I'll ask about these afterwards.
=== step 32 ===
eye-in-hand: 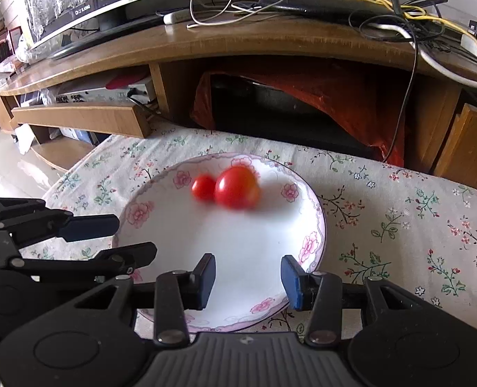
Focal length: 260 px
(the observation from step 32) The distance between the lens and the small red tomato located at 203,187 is 26cm.
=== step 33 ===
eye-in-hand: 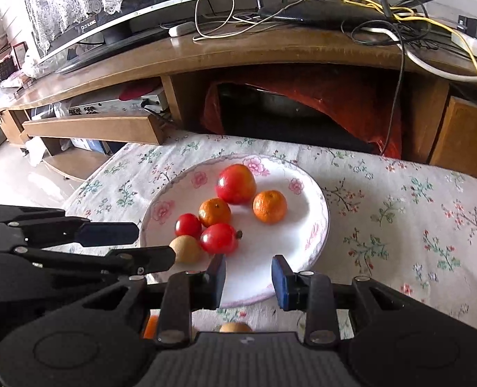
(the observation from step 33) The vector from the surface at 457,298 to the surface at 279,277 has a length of 19cm.
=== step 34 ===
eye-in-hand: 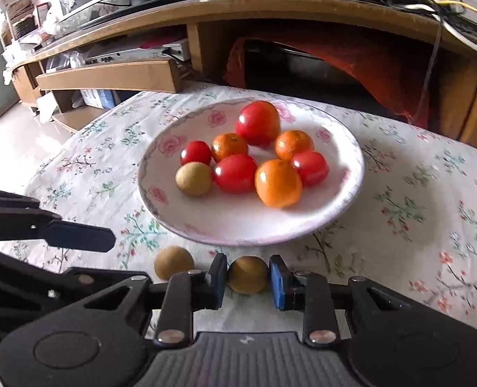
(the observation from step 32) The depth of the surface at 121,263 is 14cm.
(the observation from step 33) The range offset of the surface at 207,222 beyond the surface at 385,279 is 5cm.
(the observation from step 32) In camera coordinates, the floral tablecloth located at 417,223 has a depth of 21cm.
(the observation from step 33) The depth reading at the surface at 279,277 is 11cm.
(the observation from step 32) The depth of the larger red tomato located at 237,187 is 23cm.
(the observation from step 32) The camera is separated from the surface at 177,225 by 25cm.
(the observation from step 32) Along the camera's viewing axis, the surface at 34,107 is 51cm out.
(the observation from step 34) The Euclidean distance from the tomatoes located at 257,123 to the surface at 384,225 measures 14cm.
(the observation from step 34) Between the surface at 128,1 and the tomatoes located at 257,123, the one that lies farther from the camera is the surface at 128,1.
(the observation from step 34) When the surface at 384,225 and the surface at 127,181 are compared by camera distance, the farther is the surface at 127,181.
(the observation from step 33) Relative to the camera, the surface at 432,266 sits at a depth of 19cm.
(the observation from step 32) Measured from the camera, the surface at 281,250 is 21cm away.
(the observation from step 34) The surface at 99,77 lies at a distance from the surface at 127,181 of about 36cm.
